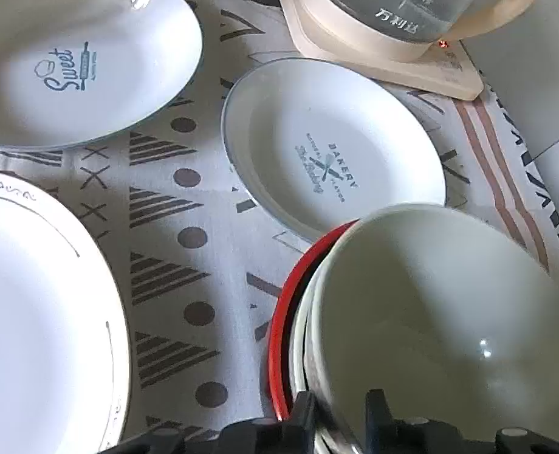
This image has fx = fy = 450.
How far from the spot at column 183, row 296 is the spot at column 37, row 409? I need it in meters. Approximately 0.107 m.
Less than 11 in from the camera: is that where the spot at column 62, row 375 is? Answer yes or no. Yes.
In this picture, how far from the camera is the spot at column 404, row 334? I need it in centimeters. Somewhere near 21.8 cm.
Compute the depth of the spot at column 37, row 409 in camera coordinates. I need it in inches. Its depth is about 7.8 in.
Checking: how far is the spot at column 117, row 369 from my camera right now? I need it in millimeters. I'd say 202 mm.
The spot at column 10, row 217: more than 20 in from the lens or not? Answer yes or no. No.
